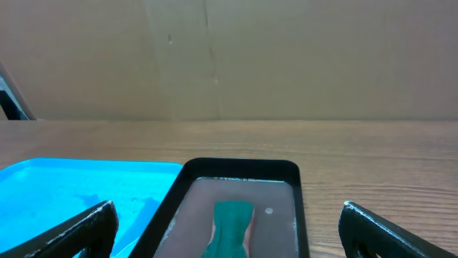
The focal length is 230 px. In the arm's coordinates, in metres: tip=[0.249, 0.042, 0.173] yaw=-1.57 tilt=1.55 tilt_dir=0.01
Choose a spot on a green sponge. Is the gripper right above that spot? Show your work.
Green sponge: pixel (232, 215)
Going straight down, the gripper lands: below the image
Offset right in the image ≈ -0.008 m
Offset up in the image ≈ 0.156 m
Image right, in the arm's axes = (cos(yaw), sin(yaw)) = (cos(-1.57), sin(-1.57)) = (0.001, -1.000)
Image up, in the arm's axes = (-sin(yaw), cos(yaw)) = (1.000, 0.001)
Move = offset right × image right + offset up × image up = -0.008 × (0.001, -1.000) + 0.156 × (1.000, 0.001) = (0.156, 0.008) m
New position = tip + move = (0.249, 0.042) + (0.156, 0.008) = (0.405, 0.050) m
Length of the move = √(0.156² + 0.008²) = 0.156 m
Lined up (within 0.02 m)? 0.156 ≥ 0.02, so no
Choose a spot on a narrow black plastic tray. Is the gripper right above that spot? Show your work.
Narrow black plastic tray: pixel (260, 169)
Going straight down, the gripper lands: below the image
Offset right in the image ≈ 0.039 m
Offset up in the image ≈ 0.248 m
Image right, in the arm's axes = (cos(yaw), sin(yaw)) = (cos(-1.57), sin(-1.57)) = (0.001, -1.000)
Image up, in the arm's axes = (-sin(yaw), cos(yaw)) = (1.000, 0.001)
Move = offset right × image right + offset up × image up = 0.039 × (0.001, -1.000) + 0.248 × (1.000, 0.001) = (0.248, -0.039) m
New position = tip + move = (0.249, 0.042) + (0.248, -0.039) = (0.497, 0.003) m
Length of the move = √(0.248² + (-0.039)²) = 0.251 m
Lined up (within 0.02 m)? 0.251 ≥ 0.02, so no
